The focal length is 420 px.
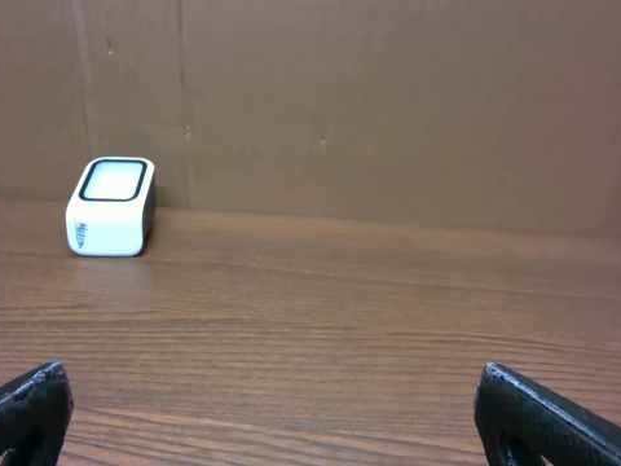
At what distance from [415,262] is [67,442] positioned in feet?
1.367

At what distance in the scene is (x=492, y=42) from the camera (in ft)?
1.791

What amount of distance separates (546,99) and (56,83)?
66.8cm

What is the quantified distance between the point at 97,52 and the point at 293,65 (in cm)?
26.6

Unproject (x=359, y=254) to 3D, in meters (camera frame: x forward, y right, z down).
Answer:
(0.548, 0.061, 0.027)

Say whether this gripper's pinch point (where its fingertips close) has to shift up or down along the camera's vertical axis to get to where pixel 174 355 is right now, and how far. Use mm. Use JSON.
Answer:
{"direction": "down", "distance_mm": 71}

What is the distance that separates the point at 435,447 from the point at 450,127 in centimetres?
42.8

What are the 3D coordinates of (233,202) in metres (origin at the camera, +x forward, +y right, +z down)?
(0.641, -0.120, -0.047)

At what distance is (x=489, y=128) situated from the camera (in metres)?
0.595

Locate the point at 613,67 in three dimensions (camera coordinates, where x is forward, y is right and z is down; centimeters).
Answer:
(56.3, 38.0, -20.8)

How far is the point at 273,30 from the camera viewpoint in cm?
53.4

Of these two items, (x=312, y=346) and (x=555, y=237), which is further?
(x=555, y=237)

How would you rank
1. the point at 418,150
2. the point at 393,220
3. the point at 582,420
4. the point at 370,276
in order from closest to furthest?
1. the point at 582,420
2. the point at 370,276
3. the point at 418,150
4. the point at 393,220

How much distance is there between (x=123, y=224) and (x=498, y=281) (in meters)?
0.446

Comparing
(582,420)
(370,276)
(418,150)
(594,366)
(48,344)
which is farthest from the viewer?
(418,150)

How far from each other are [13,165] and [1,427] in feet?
2.274

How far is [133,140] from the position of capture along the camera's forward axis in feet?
1.952

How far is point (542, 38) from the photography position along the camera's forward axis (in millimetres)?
545

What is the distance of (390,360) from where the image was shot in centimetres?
37.4

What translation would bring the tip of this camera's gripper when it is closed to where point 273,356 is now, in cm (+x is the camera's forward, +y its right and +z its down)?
(26.9, -2.3, 7.3)

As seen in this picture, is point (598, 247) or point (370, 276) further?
point (598, 247)

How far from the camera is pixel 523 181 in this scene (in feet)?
2.065

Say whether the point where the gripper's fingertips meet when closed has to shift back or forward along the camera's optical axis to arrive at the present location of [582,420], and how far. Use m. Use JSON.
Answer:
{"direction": "back", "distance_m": 0.024}

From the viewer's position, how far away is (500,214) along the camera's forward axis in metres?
0.652

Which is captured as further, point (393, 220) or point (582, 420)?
point (393, 220)

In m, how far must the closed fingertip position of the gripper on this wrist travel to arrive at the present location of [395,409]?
0.262

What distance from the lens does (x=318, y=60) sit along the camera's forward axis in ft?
1.809
